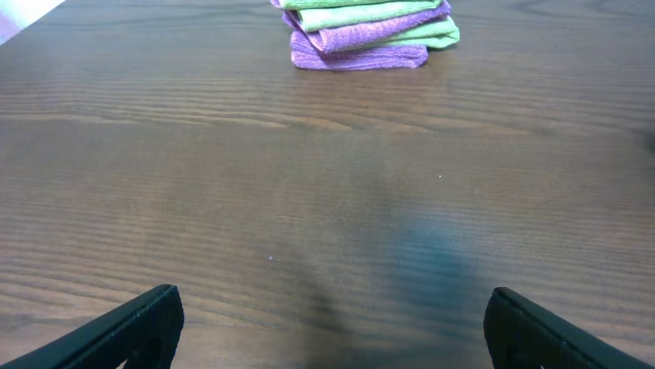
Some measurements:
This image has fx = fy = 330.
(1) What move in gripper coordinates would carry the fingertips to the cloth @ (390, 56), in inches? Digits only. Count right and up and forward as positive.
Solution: (2.6, 1.5, 12.4)
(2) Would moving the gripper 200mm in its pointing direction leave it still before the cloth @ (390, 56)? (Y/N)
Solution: Y
